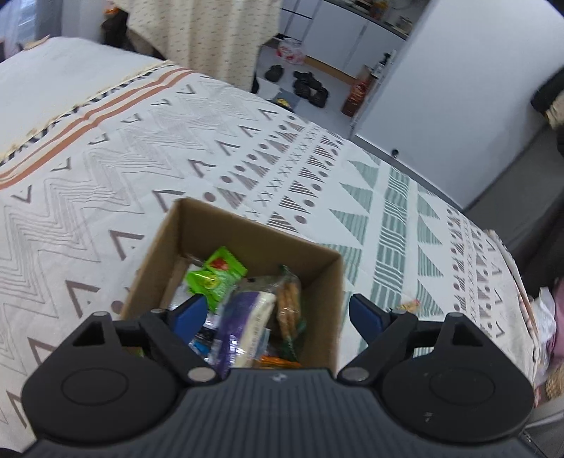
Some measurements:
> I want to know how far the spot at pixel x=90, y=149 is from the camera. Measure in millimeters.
About 318 millimeters
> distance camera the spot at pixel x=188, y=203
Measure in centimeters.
About 20.4 centimeters
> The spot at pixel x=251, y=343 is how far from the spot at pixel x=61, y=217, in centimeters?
About 27.5 centimeters
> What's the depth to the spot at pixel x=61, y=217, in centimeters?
About 24.2 centimeters
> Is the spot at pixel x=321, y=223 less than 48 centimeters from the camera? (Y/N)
Y
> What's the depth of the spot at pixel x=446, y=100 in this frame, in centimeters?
About 104.3 centimeters
